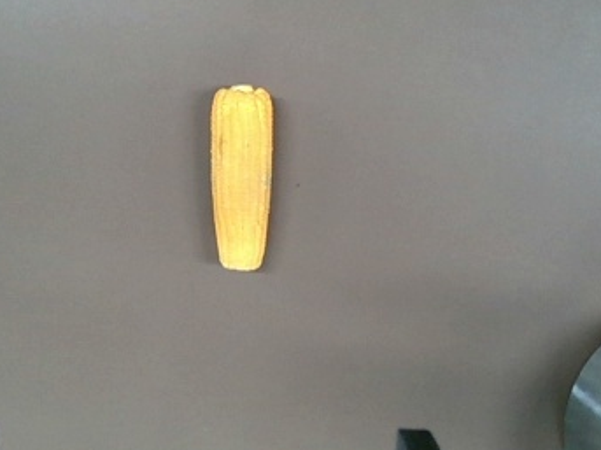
How long does the corn at pixel (240, 107) measure from end to end? Measure in mm. 155 mm
For a two-finger grasp, how wide is the corn at pixel (240, 107)? Measure in mm. 49 mm
